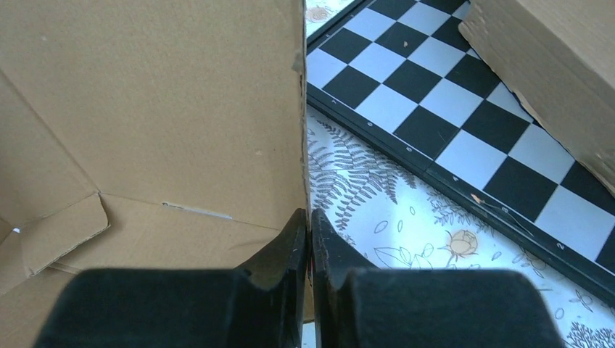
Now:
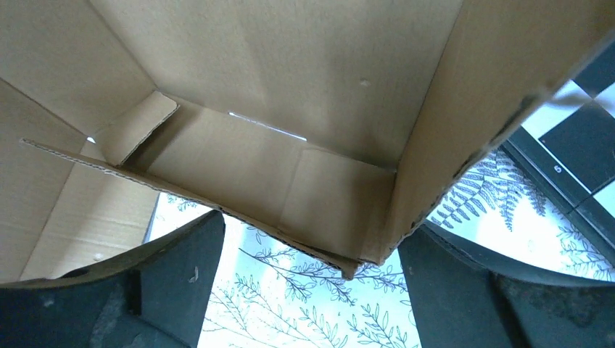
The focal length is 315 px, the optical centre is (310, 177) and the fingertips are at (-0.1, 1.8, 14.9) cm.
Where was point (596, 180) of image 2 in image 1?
[433, 149]
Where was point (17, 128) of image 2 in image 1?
out of view
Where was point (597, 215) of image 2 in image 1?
[440, 173]
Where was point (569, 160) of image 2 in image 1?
[414, 141]
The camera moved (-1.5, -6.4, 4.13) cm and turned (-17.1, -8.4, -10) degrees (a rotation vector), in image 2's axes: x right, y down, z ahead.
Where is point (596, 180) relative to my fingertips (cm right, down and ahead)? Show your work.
Same point in image 1: (433, 149)
Lens distortion: small
With the camera's turn undone = (433, 149) rotated by (17.1, 8.4, 10) degrees = (513, 73)
Shift in y = 73 - 180 = -107 px
Pixels from centre = 73 - 177 = -104 px
Depth = (focal length * move down - pixels from centre * move ahead) / shift = (315 * (-6.4) - (-104) * 4.13) / (-107) = (-2016 - (-429.52)) / (-107) = -1586.48 / (-107) = 14.8 cm
Right of the camera: about 13.6 cm
Down from the camera: about 0.2 cm
Offset = (right, down, depth) - fingertips = (13.6, 0.2, 14.8) - (-0.1, 1.8, 14.9) = (13.7, -1.6, -0.1) cm
Between the fingers? no
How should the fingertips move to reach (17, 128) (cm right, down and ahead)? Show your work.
Same point in image 1: out of view, so can't triangulate
Depth by eye: about 16.9 cm
Right of the camera: about -15.9 cm
Down from the camera: about -2.7 cm
Offset = (right, down, depth) - fingertips = (-15.9, -2.7, 16.9) - (-0.1, 1.8, 14.9) = (-15.8, -4.5, 2.0) cm
Between the fingers? no
